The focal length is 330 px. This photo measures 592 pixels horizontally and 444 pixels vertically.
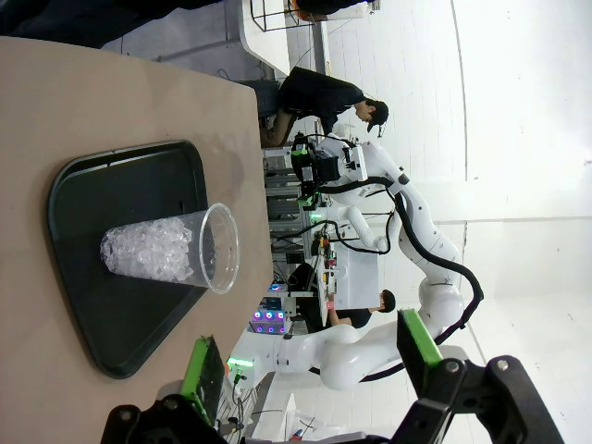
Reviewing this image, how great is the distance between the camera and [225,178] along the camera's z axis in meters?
0.698

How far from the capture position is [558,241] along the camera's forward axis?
10.371ft

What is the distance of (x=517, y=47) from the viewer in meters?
2.636

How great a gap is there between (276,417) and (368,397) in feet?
2.830

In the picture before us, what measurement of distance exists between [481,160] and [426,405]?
3705 millimetres

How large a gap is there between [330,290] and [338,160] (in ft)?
7.387

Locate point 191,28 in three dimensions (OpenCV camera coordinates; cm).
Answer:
(-80.4, -151.9, 195.5)

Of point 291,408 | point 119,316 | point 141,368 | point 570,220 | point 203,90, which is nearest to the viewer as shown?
point 119,316

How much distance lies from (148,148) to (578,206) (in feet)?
14.094

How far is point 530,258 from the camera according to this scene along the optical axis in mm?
3312

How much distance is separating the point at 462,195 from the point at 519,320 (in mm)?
1551

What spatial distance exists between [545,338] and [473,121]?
239.4 cm

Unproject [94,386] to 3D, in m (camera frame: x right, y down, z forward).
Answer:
(-0.249, 0.172, 0.315)

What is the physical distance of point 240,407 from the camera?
95.1 cm

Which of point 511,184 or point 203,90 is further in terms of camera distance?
point 511,184

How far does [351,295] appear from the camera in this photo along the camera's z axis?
2.675 m

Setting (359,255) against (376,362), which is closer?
(376,362)

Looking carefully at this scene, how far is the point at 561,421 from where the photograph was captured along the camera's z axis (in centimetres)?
175.5

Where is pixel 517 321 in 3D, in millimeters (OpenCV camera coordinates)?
(2367, 897, 3114)

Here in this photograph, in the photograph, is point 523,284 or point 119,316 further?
point 523,284

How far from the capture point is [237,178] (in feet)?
2.514

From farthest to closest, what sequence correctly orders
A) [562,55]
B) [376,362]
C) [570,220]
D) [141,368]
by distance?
[570,220]
[562,55]
[376,362]
[141,368]

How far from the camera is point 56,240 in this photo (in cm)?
26.9
